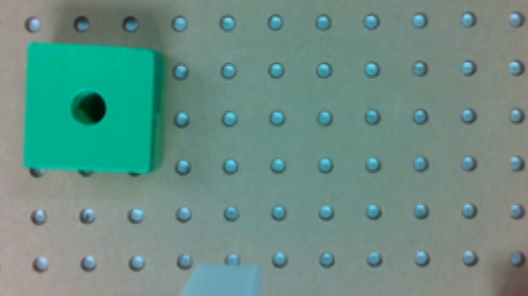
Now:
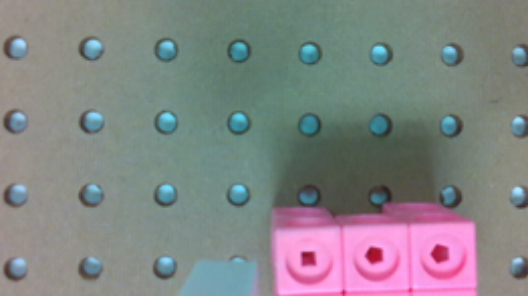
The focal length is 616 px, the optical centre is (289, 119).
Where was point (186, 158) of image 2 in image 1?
[435, 282]
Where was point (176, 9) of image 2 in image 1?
[427, 185]
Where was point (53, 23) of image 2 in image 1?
[349, 196]
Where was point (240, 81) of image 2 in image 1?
[470, 231]
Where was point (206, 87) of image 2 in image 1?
[448, 236]
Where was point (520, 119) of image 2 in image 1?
out of view
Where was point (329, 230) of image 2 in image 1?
out of view
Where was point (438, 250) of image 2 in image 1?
out of view
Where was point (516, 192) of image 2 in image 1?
out of view
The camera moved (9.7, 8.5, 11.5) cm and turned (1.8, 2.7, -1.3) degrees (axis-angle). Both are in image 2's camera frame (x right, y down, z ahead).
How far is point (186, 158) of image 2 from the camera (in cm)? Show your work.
Match in image 1: (435, 282)
Lens distortion: small
Corrected for the turn = (435, 282) rotated by (-1.8, -2.7, 1.3) degrees = (402, 304)
Parallax in x = 402 − 186 = 216 px
Pixels from centre = 402 − 289 = 113 px
Depth = (focal length × move right − pixels from centre × move ahead) ÷ parallax = (616 × 9.7 − 113 × 11.5) ÷ 216 = (5975.2 − 1299.5) ÷ 216 = 4675.7 ÷ 216 = 21.6 cm
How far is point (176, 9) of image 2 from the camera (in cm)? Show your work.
Match in image 1: (427, 185)
Lens distortion: small
Corrected for the turn = (427, 185) rotated by (-1.8, -2.7, 1.3) degrees = (396, 207)
Parallax in x = 396 − 176 = 220 px
Pixels from centre = 396 − 289 = 107 px
Depth = (focal length × move right − pixels from centre × move ahead) ÷ parallax = (616 × 9.7 − 107 × 11.5) ÷ 220 = (5975.2 − 1230.5) ÷ 220 = 4744.7 ÷ 220 = 21.6 cm
